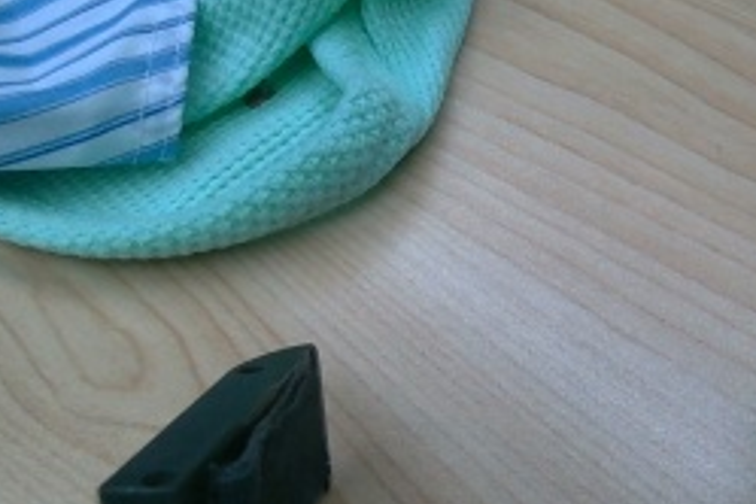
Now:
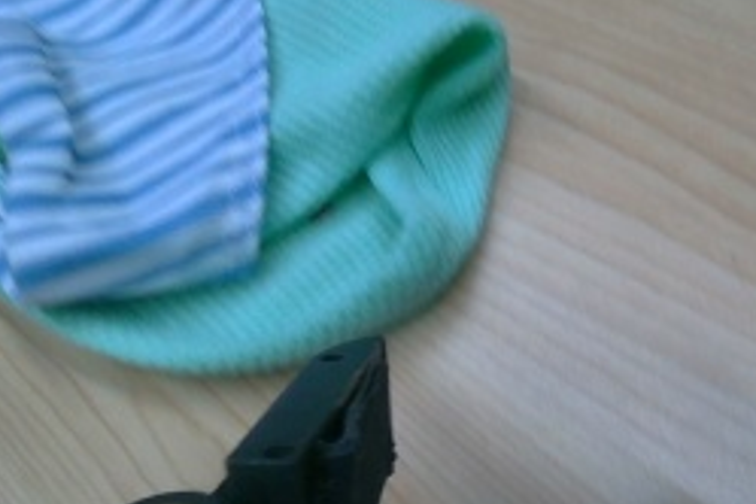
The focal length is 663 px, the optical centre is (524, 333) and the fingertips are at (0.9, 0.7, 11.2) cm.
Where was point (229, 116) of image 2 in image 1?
out of view
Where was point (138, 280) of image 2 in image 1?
[35, 153]
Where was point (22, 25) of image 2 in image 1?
out of view
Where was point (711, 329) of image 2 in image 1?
[695, 222]
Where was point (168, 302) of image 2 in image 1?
[73, 181]
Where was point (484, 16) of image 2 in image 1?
out of view
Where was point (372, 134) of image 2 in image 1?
[318, 4]
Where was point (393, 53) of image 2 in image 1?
out of view
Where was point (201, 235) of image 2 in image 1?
[113, 106]
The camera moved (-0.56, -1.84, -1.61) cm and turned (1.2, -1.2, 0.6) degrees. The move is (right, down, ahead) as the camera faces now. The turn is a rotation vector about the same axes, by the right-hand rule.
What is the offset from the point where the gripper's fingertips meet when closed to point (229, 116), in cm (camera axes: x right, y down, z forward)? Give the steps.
Same point in image 1: out of view, so can't triangulate
Depth by eye ≈ 15.2 cm
Right of the camera = (x - centre x) · depth / focal length = (229 - 524) · 15.2 / 663 = -6.8 cm
Down from the camera = (y - centre y) · depth / focal length = (116 - 333) · 15.2 / 663 = -5.0 cm
Offset = (right, down, depth) - fingertips = (-6.8, -5.0, 15.2) - (0.9, 0.7, 11.2) = (-7.7, -5.7, 4.0) cm
Between the fingers? no
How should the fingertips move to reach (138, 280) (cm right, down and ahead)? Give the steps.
Same point in image 1: (35, 153)
Lens distortion: small
Without the rotation = (35, 153) rotated by (-1.2, 1.2, -0.6) degrees = (57, 175)
Shift in y = 175 - 280 = -105 px
Pixels from centre = 175 - 333 = -158 px
Depth = (focal length · move down - pixels from centre · move ahead) / shift = (663 · (-1.84) - (-158) · (-1.61)) / (-105) = (-1219.92 - 254.38) / (-105) = -1474.3 / (-105) = 14.0 cm
Right of the camera = (x - centre x) · depth / focal length = (138 - 524) · 14.0 / 663 = -8.2 cm
Down from the camera = (y - centre y) · depth / focal length = (280 - 333) · 14.0 / 663 = -1.1 cm
Offset = (right, down, depth) - fingertips = (-8.2, -1.1, 14.0) - (0.9, 0.7, 11.2) = (-9.1, -1.8, 2.8) cm
Between the fingers? no
